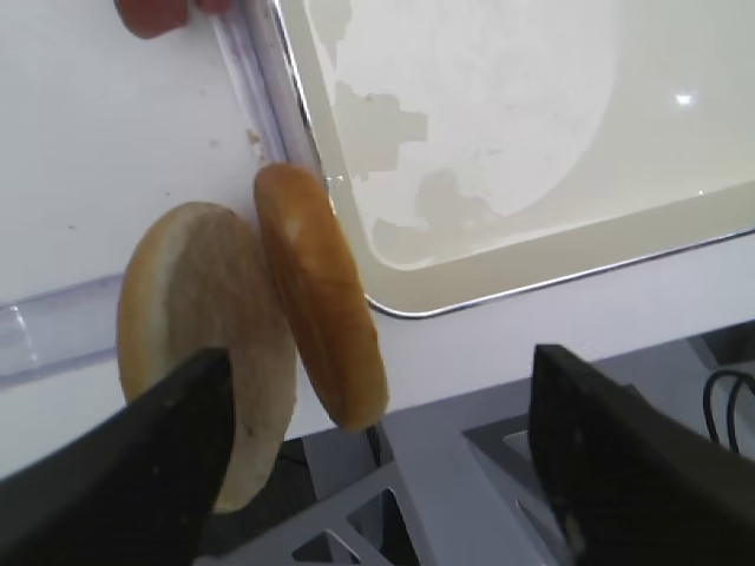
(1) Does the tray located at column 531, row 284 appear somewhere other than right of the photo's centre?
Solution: no
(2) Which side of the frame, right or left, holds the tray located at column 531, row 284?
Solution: right
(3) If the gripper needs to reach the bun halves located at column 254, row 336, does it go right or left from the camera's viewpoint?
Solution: left
